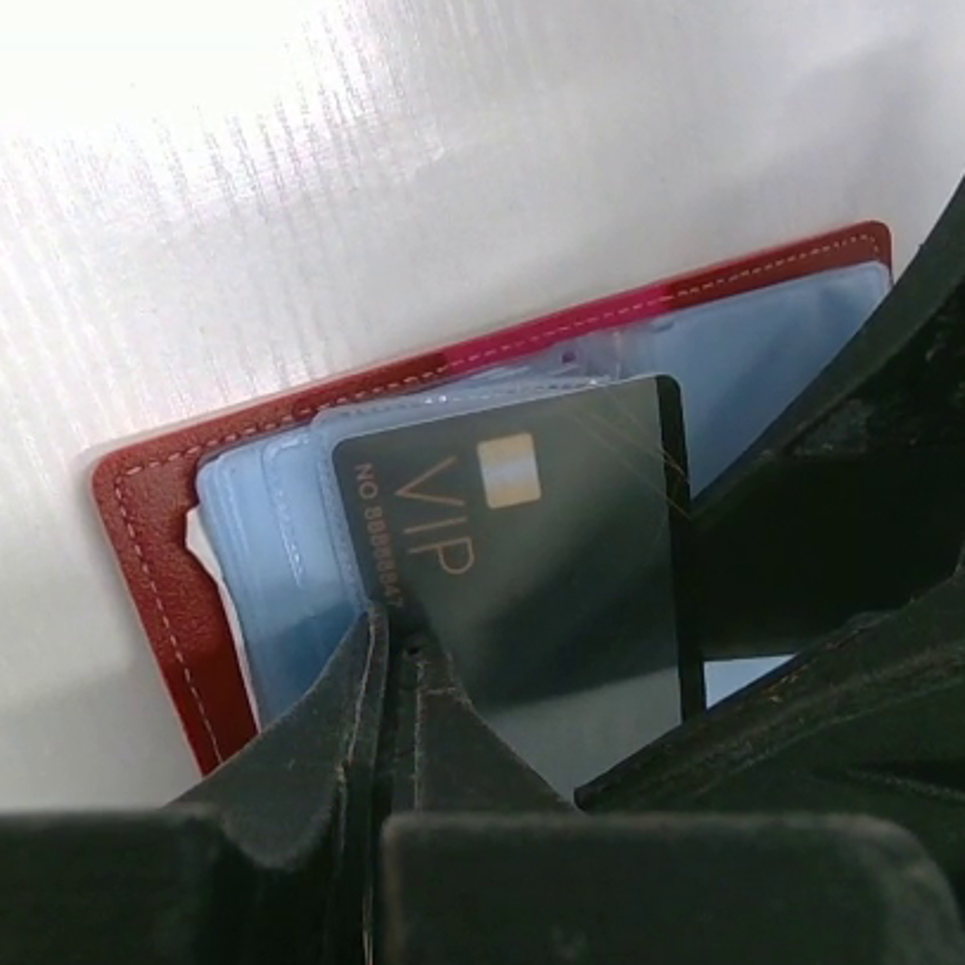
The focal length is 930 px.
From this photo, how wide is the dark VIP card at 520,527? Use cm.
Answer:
5.3cm.
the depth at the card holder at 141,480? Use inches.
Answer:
5.3in.
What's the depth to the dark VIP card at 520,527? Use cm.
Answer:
14.6cm.
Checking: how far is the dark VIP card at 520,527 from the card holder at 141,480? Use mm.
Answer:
58mm.
